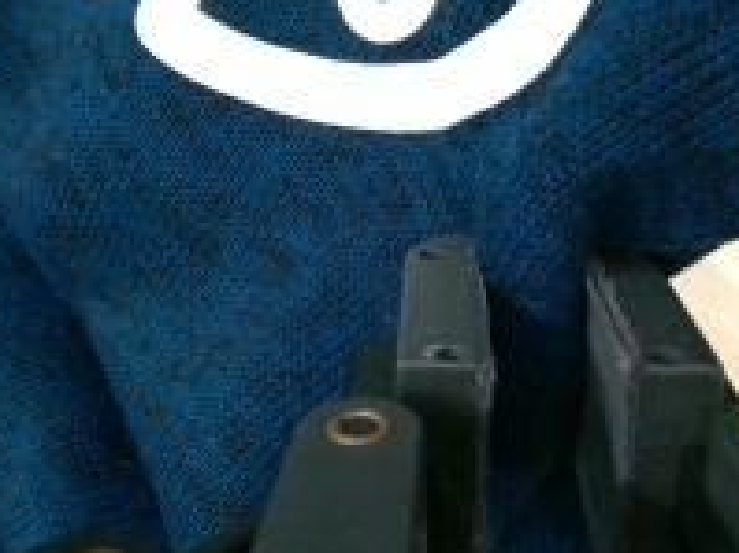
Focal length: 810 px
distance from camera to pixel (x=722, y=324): 26.4 cm
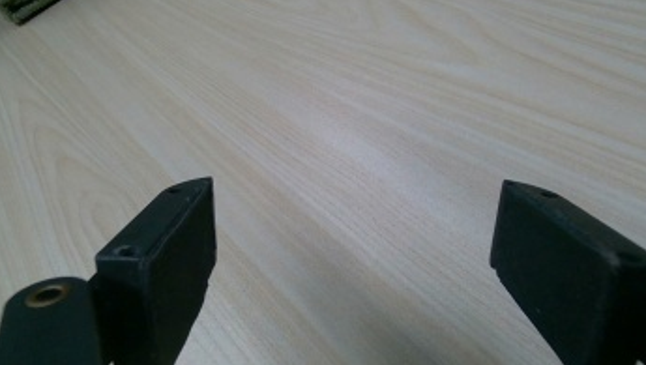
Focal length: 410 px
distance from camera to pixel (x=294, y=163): 17.8 cm
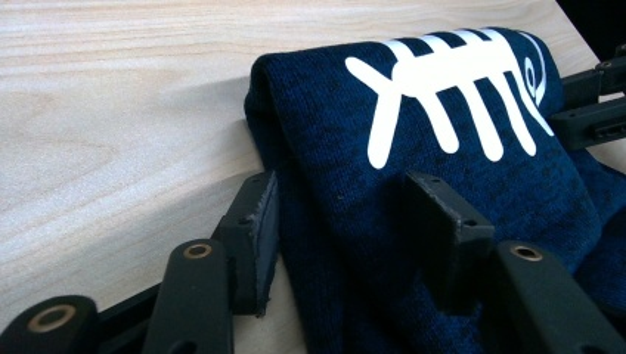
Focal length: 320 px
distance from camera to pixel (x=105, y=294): 8.4 cm
